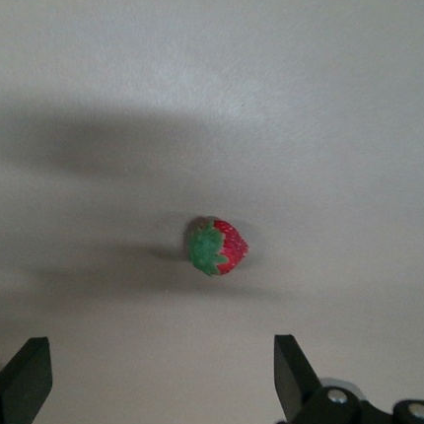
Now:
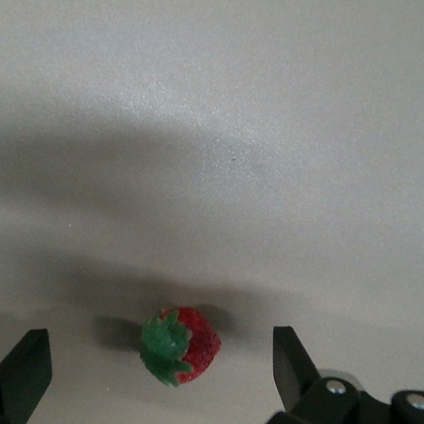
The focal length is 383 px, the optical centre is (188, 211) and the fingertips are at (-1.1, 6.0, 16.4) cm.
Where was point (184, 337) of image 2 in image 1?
[219, 238]
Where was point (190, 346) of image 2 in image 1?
[225, 243]
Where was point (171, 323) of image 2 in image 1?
[209, 231]
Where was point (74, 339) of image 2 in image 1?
[125, 256]
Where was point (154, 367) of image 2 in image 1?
[197, 261]
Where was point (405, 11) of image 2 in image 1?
out of view
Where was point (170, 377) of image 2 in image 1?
[211, 267]
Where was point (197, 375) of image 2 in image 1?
[233, 266]
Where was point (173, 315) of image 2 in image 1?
[209, 224]
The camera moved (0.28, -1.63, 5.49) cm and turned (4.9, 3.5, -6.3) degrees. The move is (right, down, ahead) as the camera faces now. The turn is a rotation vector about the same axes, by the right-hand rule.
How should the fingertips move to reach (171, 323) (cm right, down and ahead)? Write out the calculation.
Match in image 1: (209, 231)
Lens distortion: small
Without the rotation = (209, 231) rotated by (-4.9, -3.5, 6.3) degrees = (182, 265)
Shift in y = 265 - 323 = -58 px
Pixels from centre = 265 - 211 = 54 px
Depth = (focal length * move down - pixels from centre * move ahead) / shift = (383 * (-1.63) - 54 * 5.49) / (-58) = (-624.29 - 296.46) / (-58) = -920.75 / (-58) = 15.9 cm
Right of the camera = (x - centre x) * depth / focal length = (171 - 188) * 15.9 / 383 = -0.7 cm
Down from the camera = (y - centre y) * depth / focal length = (323 - 211) * 15.9 / 383 = 4.6 cm
From the fingertips = (right, down, depth) - fingertips = (-0.7, 4.6, 15.9) - (-1.1, 6.0, 16.4) = (0.4, -1.4, -0.5) cm
Would the fingertips close on that exact spot? maybe
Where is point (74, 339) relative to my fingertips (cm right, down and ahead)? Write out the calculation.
Match in image 1: (125, 256)
Lens distortion: small
Without the rotation = (125, 256) rotated by (-4.9, -3.5, 6.3) degrees = (93, 282)
Shift in y = 282 - 339 = -57 px
Pixels from centre = 282 - 211 = 71 px
Depth = (focal length * move down - pixels from centre * move ahead) / shift = (383 * (-1.63) - 71 * 5.49) / (-57) = (-624.29 - 389.79) / (-57) = -1014.08 / (-57) = 17.8 cm
Right of the camera = (x - centre x) * depth / focal length = (74 - 188) * 17.8 / 383 = -5.3 cm
Down from the camera = (y - centre y) * depth / focal length = (339 - 211) * 17.8 / 383 = 5.9 cm
From the fingertips = (right, down, depth) - fingertips = (-5.3, 5.9, 17.8) - (-1.1, 6.0, 16.4) = (-4.2, -0.1, 1.4) cm
Would the fingertips close on that exact spot? maybe
